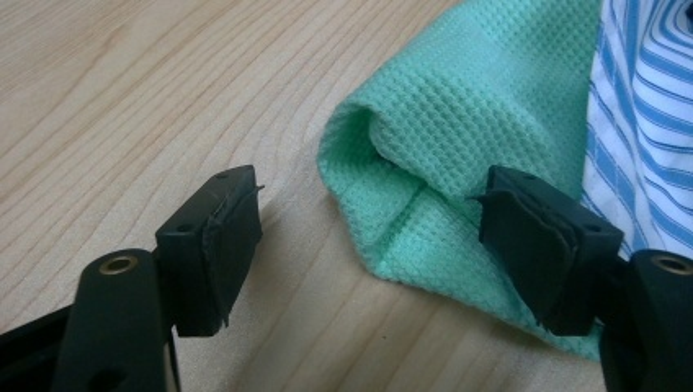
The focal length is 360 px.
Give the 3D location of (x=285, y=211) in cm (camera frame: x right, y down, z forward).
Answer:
(-1.8, 0.5, 10.7)

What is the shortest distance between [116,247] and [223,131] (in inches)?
1.84

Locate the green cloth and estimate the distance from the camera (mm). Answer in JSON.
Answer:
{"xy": [456, 123], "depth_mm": 85}

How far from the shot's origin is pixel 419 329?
0.096m

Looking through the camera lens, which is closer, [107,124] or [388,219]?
[388,219]

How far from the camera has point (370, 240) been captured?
87mm

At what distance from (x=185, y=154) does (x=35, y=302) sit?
0.187 ft

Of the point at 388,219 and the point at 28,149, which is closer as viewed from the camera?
the point at 388,219

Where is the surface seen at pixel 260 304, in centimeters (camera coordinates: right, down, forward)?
(-2.4, 3.0, 9.7)

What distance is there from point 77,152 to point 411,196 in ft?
0.346

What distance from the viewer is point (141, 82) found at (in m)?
0.122

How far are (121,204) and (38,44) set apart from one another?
2.91 inches

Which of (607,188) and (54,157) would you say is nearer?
(607,188)

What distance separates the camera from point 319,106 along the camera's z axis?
120 mm

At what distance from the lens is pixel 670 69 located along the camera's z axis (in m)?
0.128

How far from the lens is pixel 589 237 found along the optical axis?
0.201ft

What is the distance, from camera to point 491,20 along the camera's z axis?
10.1 centimetres

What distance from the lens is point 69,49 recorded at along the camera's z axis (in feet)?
0.415
